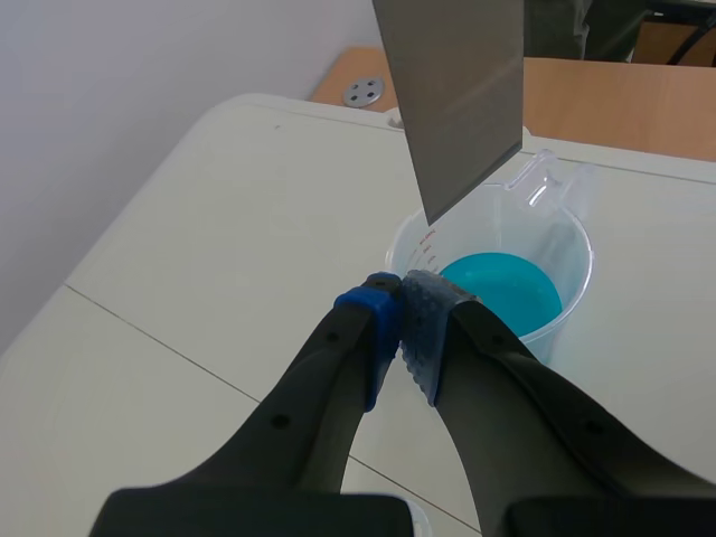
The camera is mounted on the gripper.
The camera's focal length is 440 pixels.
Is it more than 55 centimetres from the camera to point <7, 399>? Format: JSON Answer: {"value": false}
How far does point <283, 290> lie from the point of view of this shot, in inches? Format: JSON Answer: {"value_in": 13.7}
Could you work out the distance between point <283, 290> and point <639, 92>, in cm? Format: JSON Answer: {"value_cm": 60.5}
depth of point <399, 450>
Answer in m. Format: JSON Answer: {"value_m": 0.260}
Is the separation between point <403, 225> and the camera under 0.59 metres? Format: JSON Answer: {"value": true}
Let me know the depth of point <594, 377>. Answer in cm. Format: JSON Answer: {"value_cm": 25.0}
